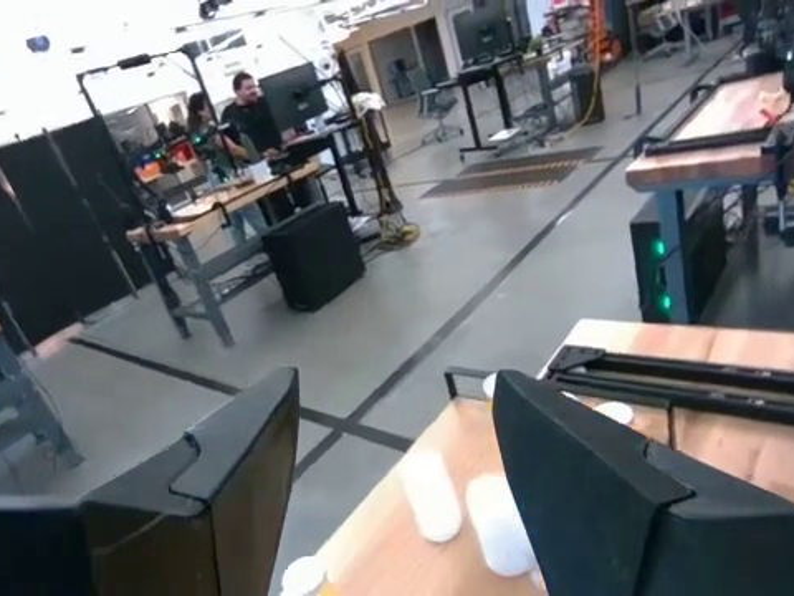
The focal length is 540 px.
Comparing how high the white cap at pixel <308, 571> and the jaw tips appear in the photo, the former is lower.
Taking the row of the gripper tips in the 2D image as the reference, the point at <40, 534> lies below it.
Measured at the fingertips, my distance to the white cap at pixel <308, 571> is 10 in.
